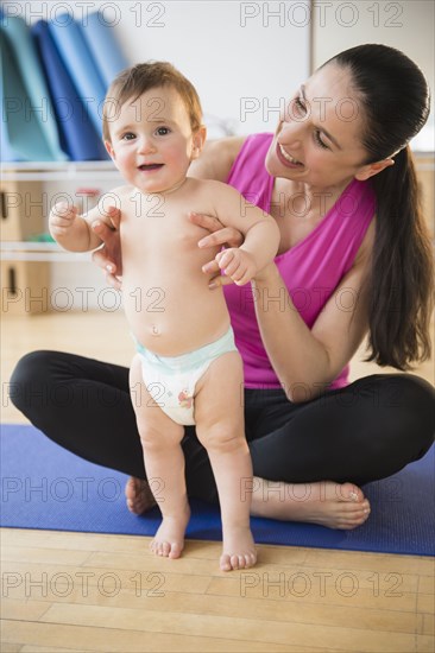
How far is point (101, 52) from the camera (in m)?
3.479
